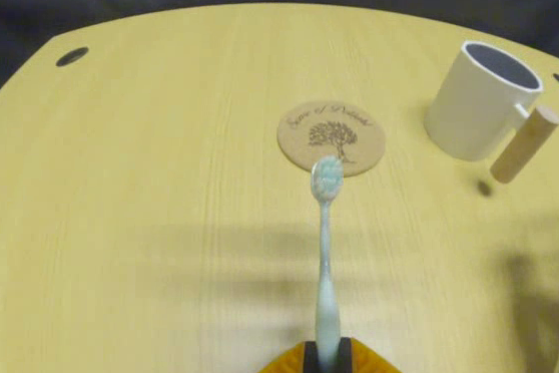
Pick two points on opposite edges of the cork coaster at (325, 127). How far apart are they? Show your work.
Physical size ≈ 9.3 cm
Edges: (277, 129), (383, 145)
Apparent size = √((383 - 277)² + (145 - 129)²) = 107 px
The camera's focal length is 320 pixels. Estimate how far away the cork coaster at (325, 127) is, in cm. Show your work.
Depth = focal length × physical size / apparent size = 320 × 9.3 / 107 = 27.8 cm
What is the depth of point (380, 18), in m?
0.444
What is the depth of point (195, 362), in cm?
16.3
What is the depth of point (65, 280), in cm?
16.9
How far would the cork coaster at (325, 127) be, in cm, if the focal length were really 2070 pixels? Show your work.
Depth = focal length × physical size / apparent size = 2070 × 9.3 / 107 = 179.9 cm
